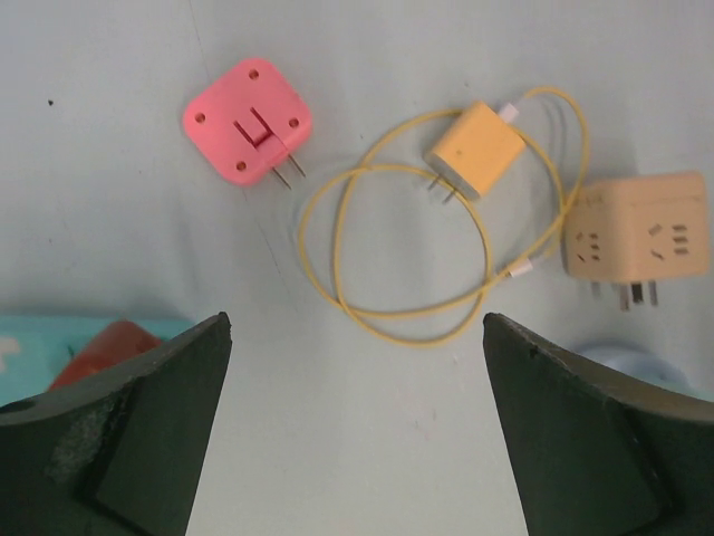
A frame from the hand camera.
Shove the plug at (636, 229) away from the pink adapter: does it go right or left in this picture? Format: JSON
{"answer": "right"}
If something struck the pink adapter on its left as seen in the photo, would the pink adapter move toward the edge or the middle of the frame? Format: JSON
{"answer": "the middle"}
With the picture turned half a revolution, where would the gripper lie relative to the plug, right or left? Format: JSON
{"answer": "right"}
